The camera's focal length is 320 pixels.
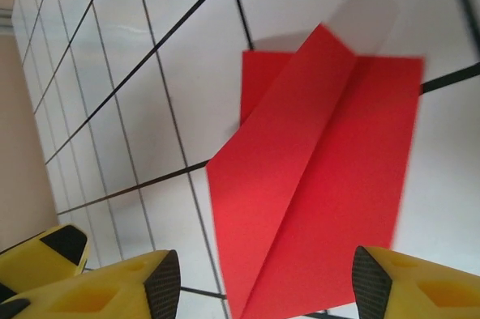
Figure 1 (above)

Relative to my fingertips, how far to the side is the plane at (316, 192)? It comes to 27 mm right.
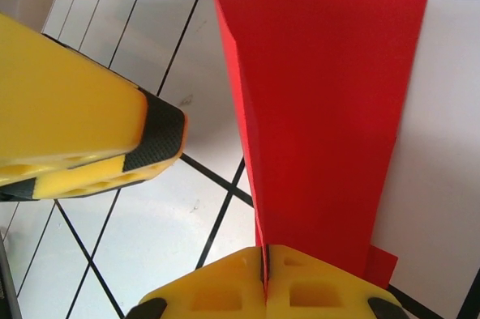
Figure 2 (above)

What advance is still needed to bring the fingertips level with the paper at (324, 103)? 52 mm ahead.
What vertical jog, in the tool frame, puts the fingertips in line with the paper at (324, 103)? Around 32 mm up, I think.
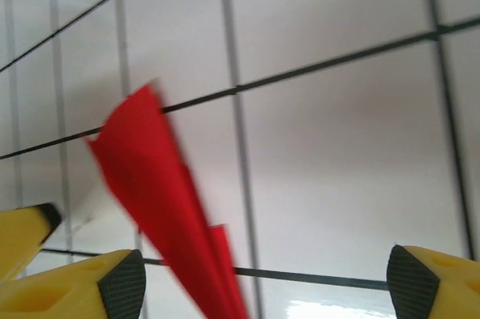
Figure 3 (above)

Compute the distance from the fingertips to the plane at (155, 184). Around 138 mm, I'd say.
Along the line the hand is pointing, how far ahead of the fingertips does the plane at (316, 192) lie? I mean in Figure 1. 66 mm along the approach axis.
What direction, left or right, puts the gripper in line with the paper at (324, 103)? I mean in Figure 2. Right, no doubt.
